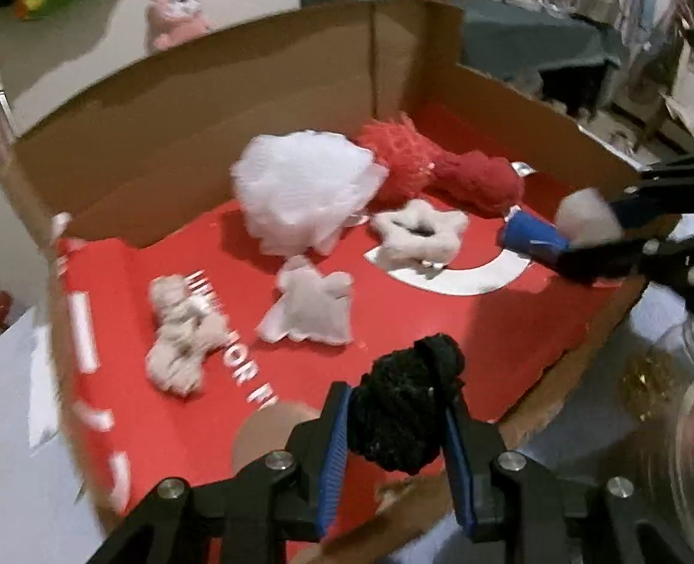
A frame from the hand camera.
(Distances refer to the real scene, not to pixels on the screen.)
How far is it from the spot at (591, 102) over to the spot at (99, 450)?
about 77.8 in

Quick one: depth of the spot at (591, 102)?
about 51.8 in

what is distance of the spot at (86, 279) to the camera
about 7.9 in

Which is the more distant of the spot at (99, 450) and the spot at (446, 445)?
the spot at (99, 450)

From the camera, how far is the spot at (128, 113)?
about 7.6 in

